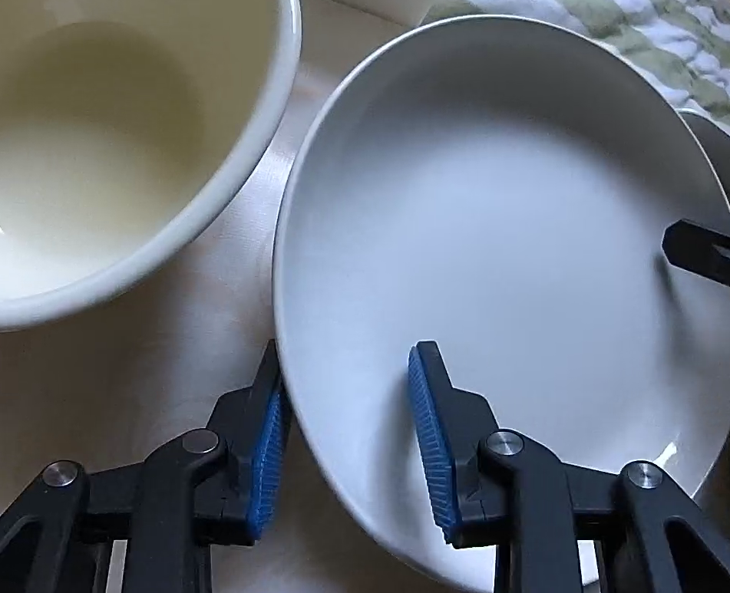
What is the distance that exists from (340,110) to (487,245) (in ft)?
0.215

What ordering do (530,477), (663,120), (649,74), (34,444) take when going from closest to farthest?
1. (530,477)
2. (34,444)
3. (663,120)
4. (649,74)

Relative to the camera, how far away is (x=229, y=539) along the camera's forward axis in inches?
2.81

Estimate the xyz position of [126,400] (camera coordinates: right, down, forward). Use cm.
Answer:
(-7.1, 3.3, 12.7)

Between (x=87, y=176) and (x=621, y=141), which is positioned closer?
(x=87, y=176)

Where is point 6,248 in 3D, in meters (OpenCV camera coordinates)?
(-0.105, -0.011, 0.109)

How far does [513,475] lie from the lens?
73 mm

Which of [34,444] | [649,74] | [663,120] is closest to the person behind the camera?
[34,444]

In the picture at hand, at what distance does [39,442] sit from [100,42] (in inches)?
5.11

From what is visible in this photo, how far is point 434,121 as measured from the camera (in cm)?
13.9

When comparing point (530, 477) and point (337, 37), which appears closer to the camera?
point (530, 477)

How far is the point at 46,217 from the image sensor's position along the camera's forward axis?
0.119 meters

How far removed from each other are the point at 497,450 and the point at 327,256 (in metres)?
0.066

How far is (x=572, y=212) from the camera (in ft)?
0.520

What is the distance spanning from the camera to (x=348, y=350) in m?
0.122

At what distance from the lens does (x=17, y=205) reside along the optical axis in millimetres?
115

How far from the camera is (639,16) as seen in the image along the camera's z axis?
509 millimetres

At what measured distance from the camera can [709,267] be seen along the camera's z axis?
14.3cm

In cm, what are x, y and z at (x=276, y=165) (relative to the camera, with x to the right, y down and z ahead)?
(-2.8, -4.2, 14.5)

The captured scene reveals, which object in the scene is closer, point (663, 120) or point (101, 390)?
point (101, 390)

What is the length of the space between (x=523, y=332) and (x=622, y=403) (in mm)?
53

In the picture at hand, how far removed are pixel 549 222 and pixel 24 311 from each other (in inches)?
6.10

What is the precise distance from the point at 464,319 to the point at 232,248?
0.244ft
